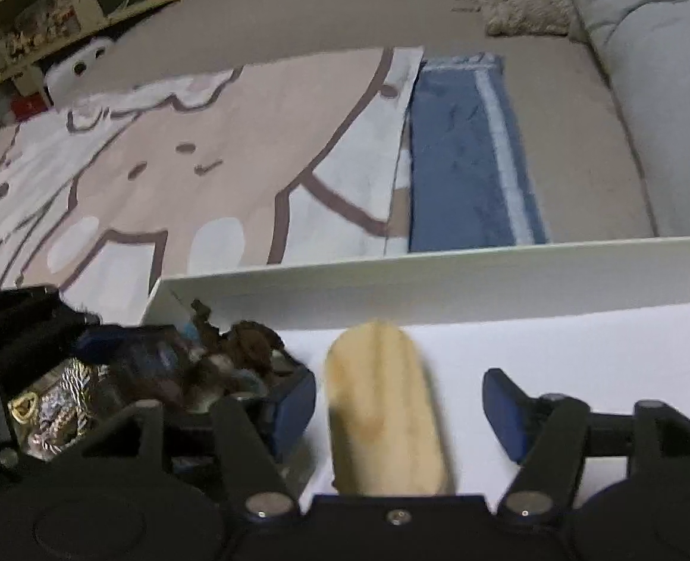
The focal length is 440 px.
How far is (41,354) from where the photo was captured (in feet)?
0.48

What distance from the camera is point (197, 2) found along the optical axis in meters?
0.79

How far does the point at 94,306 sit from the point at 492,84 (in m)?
0.37

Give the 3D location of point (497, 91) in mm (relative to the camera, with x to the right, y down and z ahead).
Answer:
(126, -160, 335)

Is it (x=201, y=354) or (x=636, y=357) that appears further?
(x=636, y=357)

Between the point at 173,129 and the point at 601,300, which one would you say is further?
the point at 173,129

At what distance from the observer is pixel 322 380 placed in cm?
21.6

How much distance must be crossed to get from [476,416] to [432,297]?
5.9cm

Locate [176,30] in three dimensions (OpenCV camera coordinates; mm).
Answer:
(-328, -454, 688)

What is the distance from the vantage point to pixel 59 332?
15.8cm

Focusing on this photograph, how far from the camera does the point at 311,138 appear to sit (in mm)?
339

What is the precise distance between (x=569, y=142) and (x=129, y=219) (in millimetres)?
371

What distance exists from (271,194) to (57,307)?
0.18 meters

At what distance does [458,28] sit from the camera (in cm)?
49.3

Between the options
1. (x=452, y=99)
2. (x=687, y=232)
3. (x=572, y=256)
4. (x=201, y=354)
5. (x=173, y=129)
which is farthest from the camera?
(x=173, y=129)

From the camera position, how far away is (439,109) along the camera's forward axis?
1.081 feet

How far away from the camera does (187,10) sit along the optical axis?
769 millimetres

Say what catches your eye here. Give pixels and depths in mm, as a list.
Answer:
- wooden block (388,420): 173 mm
- blue towel (465,159): 292 mm
- pink cartoon-print sheet (156,171): 381 mm
